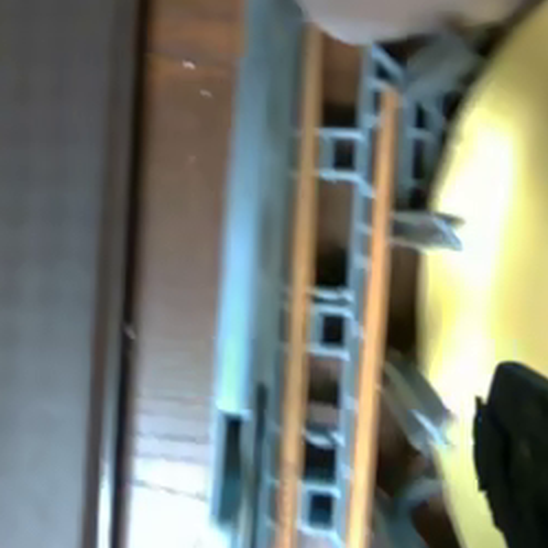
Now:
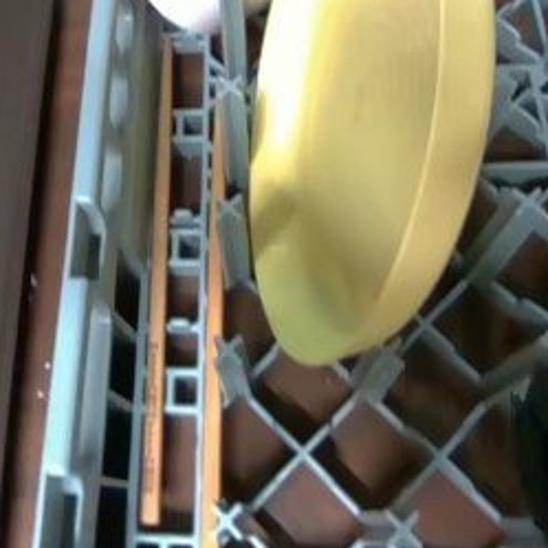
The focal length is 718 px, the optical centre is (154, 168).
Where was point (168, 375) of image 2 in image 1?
[299, 478]
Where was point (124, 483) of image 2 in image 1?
out of view
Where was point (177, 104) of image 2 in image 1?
[317, 97]
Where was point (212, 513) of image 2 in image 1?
out of view
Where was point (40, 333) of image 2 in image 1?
[140, 391]
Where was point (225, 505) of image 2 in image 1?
out of view
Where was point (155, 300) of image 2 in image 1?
[287, 393]
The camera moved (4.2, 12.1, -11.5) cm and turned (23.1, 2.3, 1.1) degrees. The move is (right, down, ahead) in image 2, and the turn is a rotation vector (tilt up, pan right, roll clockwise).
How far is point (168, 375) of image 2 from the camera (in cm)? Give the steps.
In image 1: (299, 478)
Lens distortion: small
Corrected for the turn = (299, 478) rotated by (-23.1, -2.3, -1.1) degrees = (323, 913)
Shift in y = 913 - 375 = 538 px
Pixels from centre = 913 - 168 = 745 px
Depth = (focal length × move down - pixels from centre × move ahead) / shift = (718 × 12.1 - 745 × (-11.5)) / 538 = (8687.8 - (-8567.5)) / 538 = 17255.3 / 538 = 32.1 cm
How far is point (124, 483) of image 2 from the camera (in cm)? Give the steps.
In image 1: out of view, so can't triangulate
Estimated depth ≈ 29.8 cm
